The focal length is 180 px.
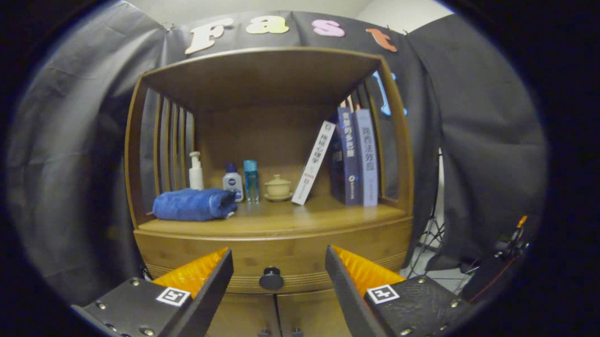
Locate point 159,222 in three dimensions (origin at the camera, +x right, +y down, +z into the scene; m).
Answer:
(-0.285, 0.123, 0.283)

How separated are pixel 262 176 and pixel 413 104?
2.807ft

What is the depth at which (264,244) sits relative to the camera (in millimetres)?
252

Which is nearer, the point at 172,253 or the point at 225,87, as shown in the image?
the point at 172,253

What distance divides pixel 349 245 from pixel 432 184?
82.6 cm

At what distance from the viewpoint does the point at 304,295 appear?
0.258m

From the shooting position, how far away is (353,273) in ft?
0.322

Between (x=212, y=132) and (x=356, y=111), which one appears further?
(x=212, y=132)

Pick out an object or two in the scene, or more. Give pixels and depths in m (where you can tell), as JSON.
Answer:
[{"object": "folded blue towel", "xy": [194, 204], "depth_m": 0.308}, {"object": "wooden cabinet", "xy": [272, 318]}, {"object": "white book", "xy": [314, 163], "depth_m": 0.467}, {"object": "white pump bottle", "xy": [195, 171], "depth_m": 0.496}, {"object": "saucer", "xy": [277, 198], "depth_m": 0.521}, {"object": "slim blue bottle", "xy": [251, 181], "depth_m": 0.536}]

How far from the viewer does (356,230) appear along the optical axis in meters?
0.275

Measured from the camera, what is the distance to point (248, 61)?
0.326 metres

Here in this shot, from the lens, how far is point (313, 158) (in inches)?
18.37

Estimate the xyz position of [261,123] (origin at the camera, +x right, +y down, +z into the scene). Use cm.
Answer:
(-13.4, -18.8, 63.2)

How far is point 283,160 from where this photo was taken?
63.8cm

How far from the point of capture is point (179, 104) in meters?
0.464

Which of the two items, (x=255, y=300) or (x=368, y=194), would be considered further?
(x=368, y=194)

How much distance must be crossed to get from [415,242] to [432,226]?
0.733 feet

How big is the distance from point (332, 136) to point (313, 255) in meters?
0.370
